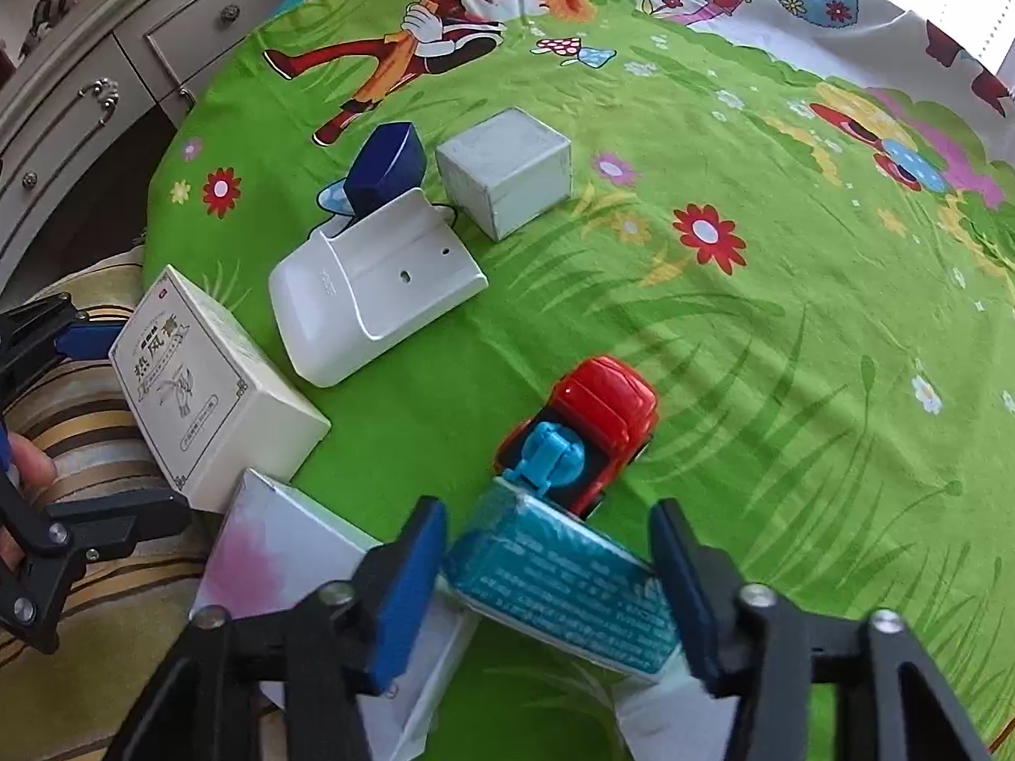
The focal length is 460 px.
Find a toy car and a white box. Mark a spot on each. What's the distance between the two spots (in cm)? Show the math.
Toy car: pixel (602, 404), depth: about 13.3 cm
White box: pixel (503, 169), depth: about 16.4 cm
Gap across the image: about 9.6 cm
Depth gap = 16.4 - 13.3 = 3.1 cm
Distance = sqrt(gap across the image^2 + depth gap^2) = sqrt(9.6^2 + 3.1^2) = 10.1 cm
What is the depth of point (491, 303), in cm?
18.1
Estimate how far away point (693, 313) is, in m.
0.18
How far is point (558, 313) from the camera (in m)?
0.18
